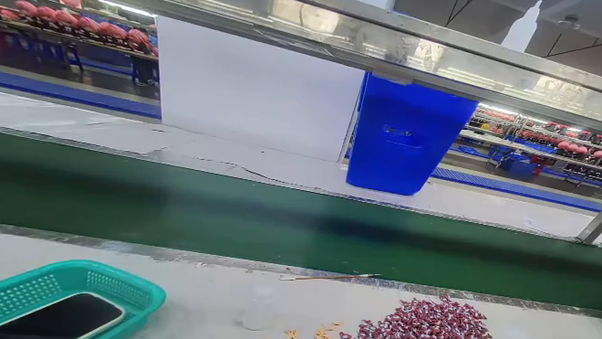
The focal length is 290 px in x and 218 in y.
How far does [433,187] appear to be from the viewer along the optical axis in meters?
1.163

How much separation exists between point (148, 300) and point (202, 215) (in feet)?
1.222

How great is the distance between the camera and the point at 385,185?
3.182 feet

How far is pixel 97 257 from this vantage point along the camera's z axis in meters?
0.508

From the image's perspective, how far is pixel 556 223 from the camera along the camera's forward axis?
908 mm

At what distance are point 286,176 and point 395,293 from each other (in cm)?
61.1

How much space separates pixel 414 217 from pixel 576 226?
30.64 inches

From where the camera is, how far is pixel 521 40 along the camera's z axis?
35.1cm

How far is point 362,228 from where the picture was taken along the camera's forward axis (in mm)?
704

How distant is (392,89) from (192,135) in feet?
2.599

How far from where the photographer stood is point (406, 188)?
96.5cm

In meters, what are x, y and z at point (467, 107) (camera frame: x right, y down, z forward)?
(0.490, -0.256, 0.814)

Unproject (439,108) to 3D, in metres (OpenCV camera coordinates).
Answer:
(0.405, -0.248, 0.833)

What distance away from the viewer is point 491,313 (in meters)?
0.407

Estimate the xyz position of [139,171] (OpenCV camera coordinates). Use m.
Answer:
(-0.395, 0.017, 0.912)

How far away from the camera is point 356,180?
98.0 cm
